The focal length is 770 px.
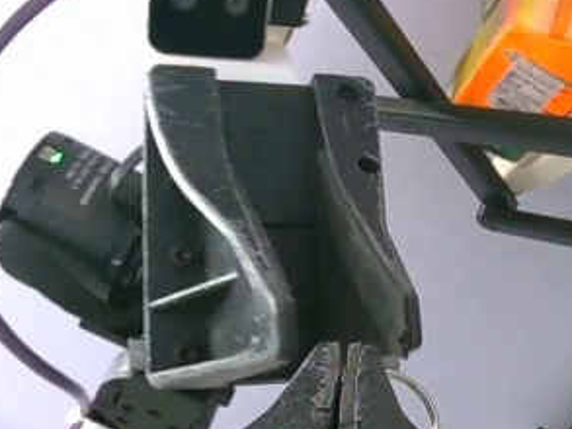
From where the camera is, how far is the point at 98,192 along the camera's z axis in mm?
319

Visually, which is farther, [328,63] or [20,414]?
[20,414]

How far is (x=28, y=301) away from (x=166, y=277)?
2.036 feet

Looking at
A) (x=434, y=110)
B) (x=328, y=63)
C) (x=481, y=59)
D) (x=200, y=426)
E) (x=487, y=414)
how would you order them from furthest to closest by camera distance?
(x=487, y=414) > (x=328, y=63) > (x=481, y=59) > (x=434, y=110) > (x=200, y=426)

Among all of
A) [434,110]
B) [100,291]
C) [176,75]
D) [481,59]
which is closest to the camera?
[176,75]

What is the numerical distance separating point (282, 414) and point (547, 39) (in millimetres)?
395

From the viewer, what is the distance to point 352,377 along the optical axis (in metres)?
0.119

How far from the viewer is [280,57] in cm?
29.0

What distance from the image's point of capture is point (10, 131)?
769 mm

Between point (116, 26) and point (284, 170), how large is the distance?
54.1 cm

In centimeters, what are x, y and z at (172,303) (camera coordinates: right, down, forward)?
(-3.2, 2.6, 22.3)

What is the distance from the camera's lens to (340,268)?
0.707ft

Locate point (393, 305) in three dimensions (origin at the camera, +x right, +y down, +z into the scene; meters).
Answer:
(0.025, 0.021, 0.177)

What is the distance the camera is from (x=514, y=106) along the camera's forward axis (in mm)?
496

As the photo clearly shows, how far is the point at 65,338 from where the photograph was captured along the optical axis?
80.9 cm

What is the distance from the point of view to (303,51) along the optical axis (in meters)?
0.742

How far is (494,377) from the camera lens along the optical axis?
79.4 cm

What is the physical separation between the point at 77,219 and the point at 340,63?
47.3 cm

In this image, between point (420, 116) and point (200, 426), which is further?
point (420, 116)

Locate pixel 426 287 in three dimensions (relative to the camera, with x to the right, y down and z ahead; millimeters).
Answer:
(145, 75, 775)

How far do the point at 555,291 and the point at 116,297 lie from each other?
1.855ft

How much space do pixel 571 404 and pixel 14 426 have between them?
1.976 ft

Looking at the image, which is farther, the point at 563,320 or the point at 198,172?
the point at 563,320
